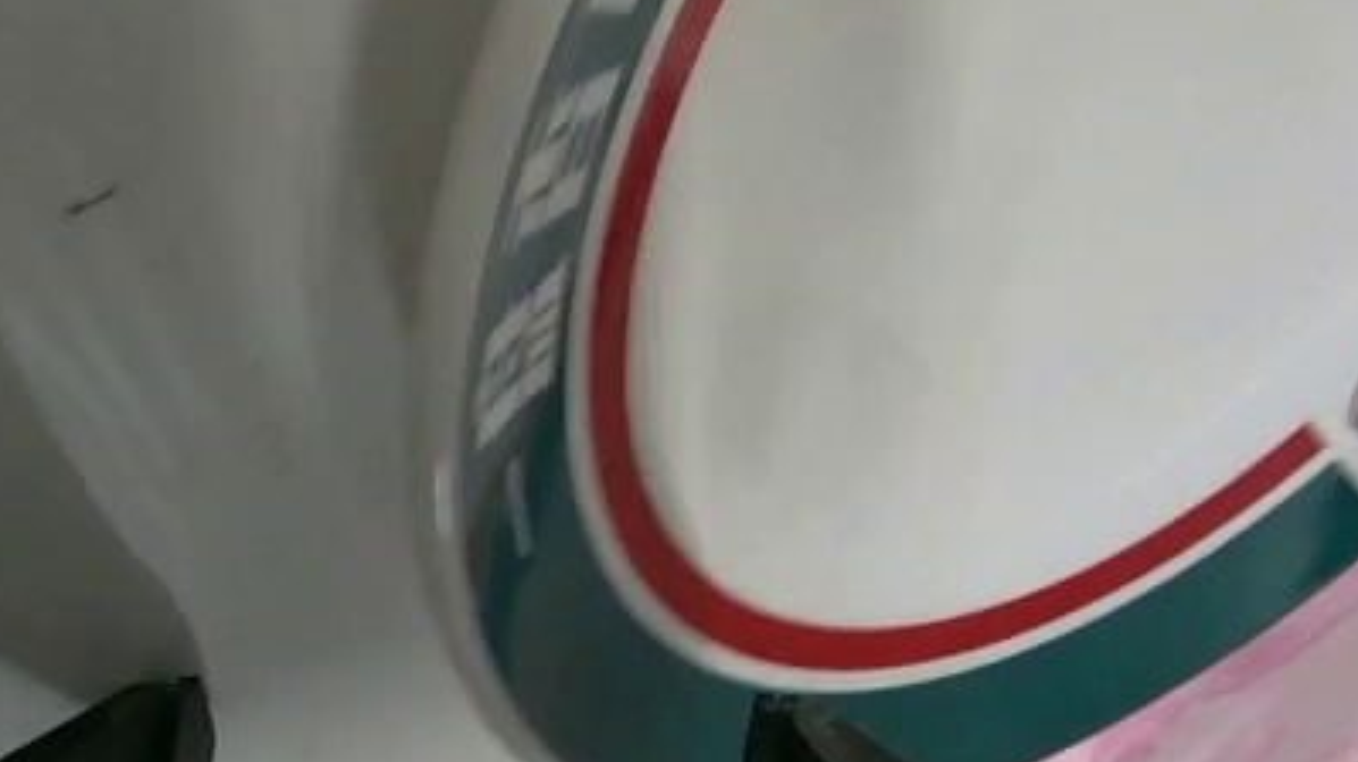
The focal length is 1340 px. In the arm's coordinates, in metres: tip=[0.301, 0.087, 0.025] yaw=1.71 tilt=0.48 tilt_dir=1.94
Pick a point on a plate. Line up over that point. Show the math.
Plate: at (1032, 181)
Going straight down, the gripper lands at: (409, 625)
Gap right in the image ≈ 0.076 m
Gap up in the image ≈ 0.043 m
Image right, in the arm's axes = (cos(yaw), sin(yaw)) = (cos(1.71), sin(1.71)) = (-0.139, 0.990)
Image up, in the arm's axes = (-sin(yaw), cos(yaw)) = (-0.990, -0.139)
Move = gap right × image right + gap up × image up = 0.076 × (-0.139, 0.990) + 0.043 × (-0.990, -0.139) = (-0.053, 0.069) m
New position = tip + move = (0.301, 0.087) + (-0.053, 0.069) = (0.248, 0.156) m
Length of the move = √((-0.053)² + 0.069²) = 0.087 m
Lined up to begin with (within 0.02 m)? 0.087 ≥ 0.02, so no
